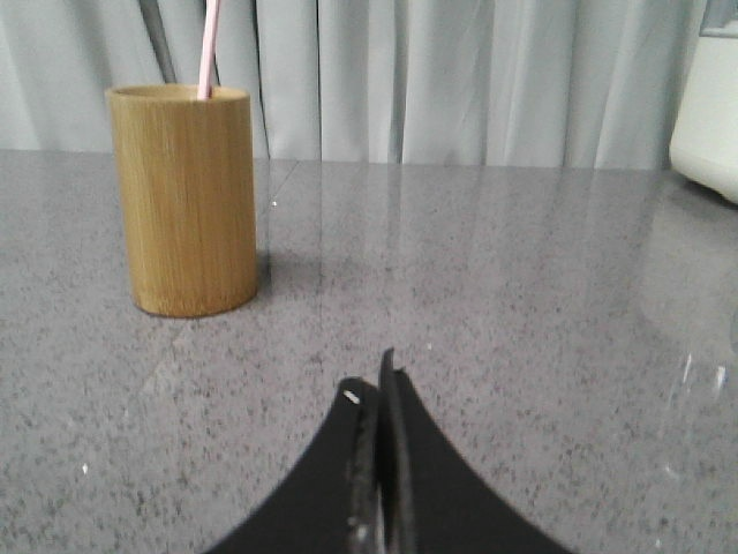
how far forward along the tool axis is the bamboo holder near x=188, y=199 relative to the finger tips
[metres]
Still 0.219 metres.
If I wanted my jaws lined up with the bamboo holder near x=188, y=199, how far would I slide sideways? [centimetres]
Around 10.6 centimetres left.
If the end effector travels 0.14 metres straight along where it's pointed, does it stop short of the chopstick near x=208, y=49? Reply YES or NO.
YES
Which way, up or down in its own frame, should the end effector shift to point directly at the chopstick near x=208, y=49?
It's up.
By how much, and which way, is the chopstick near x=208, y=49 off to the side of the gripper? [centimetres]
Approximately 10.3 centimetres left.
